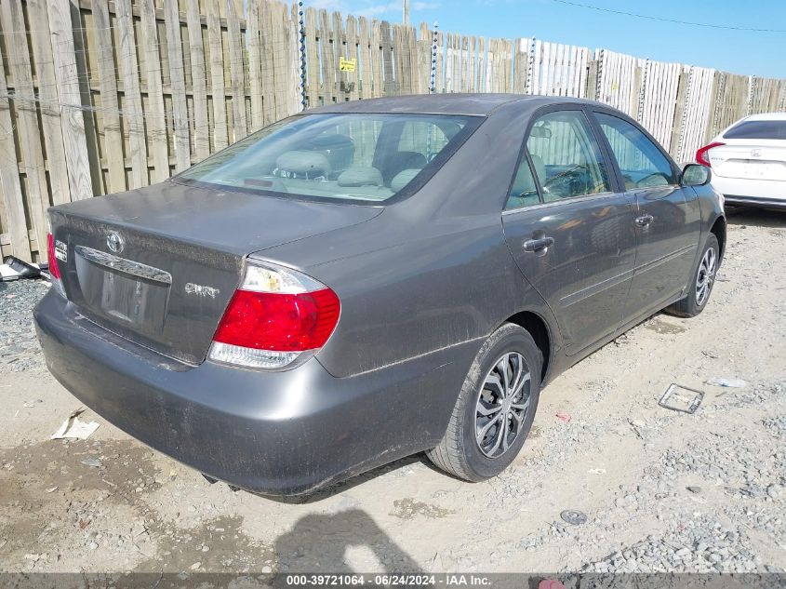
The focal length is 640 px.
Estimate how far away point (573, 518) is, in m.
2.725
